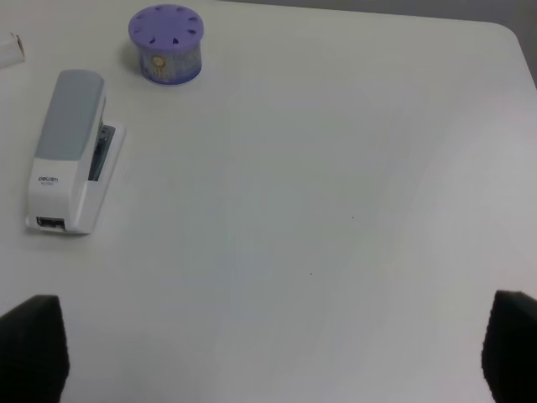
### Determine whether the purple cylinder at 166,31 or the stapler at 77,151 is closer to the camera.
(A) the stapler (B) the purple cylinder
A

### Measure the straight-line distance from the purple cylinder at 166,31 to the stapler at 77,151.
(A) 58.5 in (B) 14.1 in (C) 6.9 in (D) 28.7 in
C

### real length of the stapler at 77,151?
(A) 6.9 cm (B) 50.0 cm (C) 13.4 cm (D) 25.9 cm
C

